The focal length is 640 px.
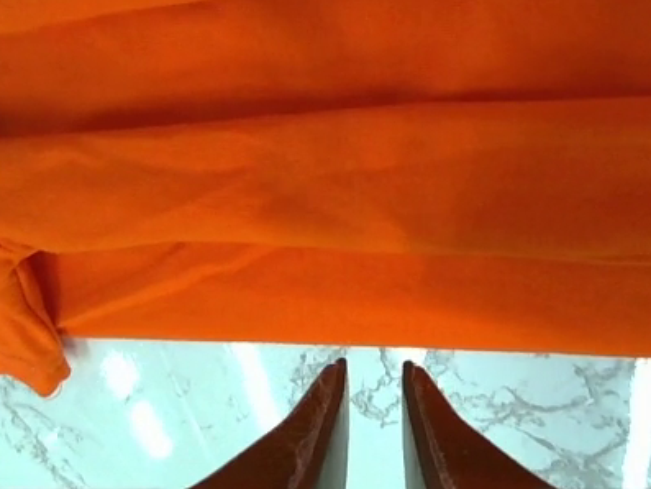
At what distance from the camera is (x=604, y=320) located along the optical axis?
0.160 meters

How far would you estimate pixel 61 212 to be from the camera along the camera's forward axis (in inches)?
7.23

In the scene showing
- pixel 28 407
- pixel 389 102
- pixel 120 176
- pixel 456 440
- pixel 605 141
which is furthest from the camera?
pixel 28 407

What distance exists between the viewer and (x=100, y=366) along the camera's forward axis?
0.850 ft

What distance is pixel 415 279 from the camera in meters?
0.174

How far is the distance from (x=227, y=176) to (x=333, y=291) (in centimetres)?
4.5

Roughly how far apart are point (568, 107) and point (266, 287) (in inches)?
4.00

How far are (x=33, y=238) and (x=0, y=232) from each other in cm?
1.1

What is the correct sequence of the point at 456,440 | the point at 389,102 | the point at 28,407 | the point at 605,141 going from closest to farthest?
the point at 456,440
the point at 605,141
the point at 389,102
the point at 28,407

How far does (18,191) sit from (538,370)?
157 millimetres

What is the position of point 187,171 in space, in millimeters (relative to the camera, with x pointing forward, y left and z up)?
(169, 35, 18)

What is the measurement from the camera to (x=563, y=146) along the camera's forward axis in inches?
5.30

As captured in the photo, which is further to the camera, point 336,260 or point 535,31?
point 336,260

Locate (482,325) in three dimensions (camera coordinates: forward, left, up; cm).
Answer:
(17.1, -4.3, -2.2)

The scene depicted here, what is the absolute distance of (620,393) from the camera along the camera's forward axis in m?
0.179

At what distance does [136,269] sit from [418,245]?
10.0 cm

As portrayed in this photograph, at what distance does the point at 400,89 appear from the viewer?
151 millimetres

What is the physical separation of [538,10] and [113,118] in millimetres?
114

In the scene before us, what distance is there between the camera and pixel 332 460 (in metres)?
0.096

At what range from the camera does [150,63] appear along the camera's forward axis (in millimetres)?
170

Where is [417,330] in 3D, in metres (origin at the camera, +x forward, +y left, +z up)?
(0.178, -0.026, -0.024)

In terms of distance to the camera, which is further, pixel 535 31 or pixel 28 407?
pixel 28 407

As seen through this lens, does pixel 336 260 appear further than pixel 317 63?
Yes
